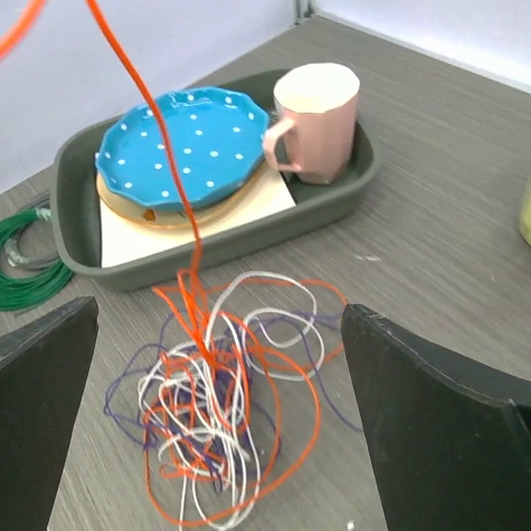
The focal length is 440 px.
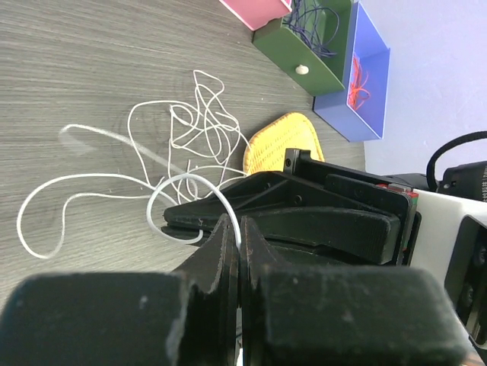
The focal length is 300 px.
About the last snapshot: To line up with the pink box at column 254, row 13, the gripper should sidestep right.
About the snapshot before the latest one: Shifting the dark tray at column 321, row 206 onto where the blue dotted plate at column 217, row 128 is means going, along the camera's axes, 10.1 centimeters to the left, 10.2 centimeters up and 9.0 centimeters forward.
